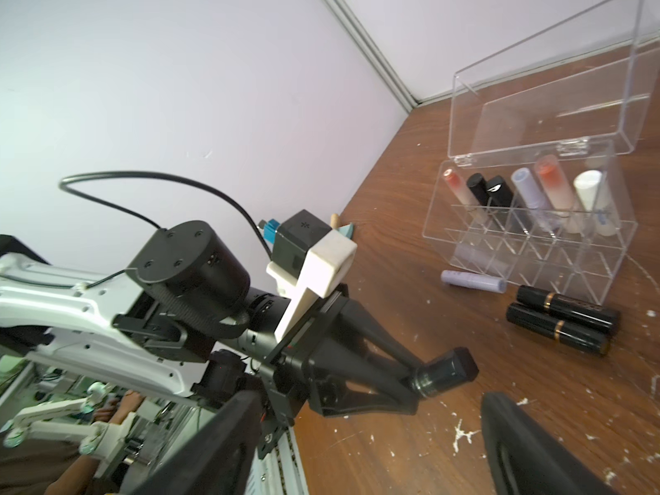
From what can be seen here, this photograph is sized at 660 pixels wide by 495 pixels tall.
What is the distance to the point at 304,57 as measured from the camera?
71.9 cm

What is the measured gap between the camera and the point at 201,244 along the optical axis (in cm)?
21.7

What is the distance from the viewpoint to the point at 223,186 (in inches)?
28.10

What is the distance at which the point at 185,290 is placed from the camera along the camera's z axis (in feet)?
0.70

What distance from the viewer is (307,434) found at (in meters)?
0.44

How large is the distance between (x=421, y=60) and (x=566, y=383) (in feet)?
2.32

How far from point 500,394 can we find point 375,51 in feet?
2.83

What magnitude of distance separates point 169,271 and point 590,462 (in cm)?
33.3

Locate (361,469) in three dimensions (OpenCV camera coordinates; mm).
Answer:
(39, 251, 333)

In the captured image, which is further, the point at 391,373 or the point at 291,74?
the point at 291,74

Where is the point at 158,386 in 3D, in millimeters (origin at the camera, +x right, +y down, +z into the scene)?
(-265, 203, 460)

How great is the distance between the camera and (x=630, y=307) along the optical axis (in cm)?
21.0

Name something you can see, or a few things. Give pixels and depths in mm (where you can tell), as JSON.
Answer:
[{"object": "organizer", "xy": [549, 265]}, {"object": "lilac tube", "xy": [473, 281], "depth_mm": 325}]

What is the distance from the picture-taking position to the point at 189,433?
777 millimetres

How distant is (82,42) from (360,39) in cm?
59.2

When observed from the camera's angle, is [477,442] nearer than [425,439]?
Yes

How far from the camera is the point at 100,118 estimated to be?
1.993ft

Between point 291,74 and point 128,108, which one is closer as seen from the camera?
point 128,108
